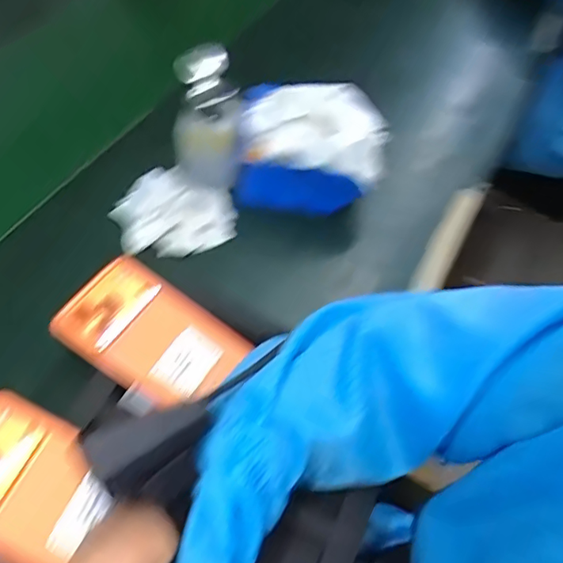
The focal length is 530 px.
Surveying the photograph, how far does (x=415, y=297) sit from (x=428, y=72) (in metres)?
0.91

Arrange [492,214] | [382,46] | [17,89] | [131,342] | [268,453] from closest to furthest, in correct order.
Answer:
[268,453]
[131,342]
[17,89]
[382,46]
[492,214]

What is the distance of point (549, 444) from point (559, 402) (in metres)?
0.02

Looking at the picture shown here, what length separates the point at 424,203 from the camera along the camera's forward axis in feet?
1.90

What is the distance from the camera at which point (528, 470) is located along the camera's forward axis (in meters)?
0.26

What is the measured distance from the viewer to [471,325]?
0.29m

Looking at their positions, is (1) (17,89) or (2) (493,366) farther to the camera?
(1) (17,89)

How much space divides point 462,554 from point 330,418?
100mm

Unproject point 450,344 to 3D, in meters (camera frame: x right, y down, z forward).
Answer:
(0.092, 0.034, 0.295)

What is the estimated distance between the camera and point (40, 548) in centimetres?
32.1

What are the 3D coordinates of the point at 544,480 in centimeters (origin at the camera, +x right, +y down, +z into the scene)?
(12.3, 9.4, 25.5)

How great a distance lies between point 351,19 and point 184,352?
0.99 m

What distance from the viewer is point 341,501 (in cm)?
35.5

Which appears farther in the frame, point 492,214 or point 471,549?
point 492,214

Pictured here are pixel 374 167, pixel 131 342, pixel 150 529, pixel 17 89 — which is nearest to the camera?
pixel 150 529

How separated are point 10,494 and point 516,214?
4.471 ft

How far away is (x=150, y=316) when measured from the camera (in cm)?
41.1

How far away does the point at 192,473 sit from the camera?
0.915ft

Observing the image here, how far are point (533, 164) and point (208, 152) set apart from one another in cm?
71.2

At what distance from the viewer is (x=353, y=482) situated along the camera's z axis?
0.34 meters

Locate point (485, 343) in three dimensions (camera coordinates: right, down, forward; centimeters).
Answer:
(10.7, 3.3, 28.5)

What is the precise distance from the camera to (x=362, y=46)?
1.19m
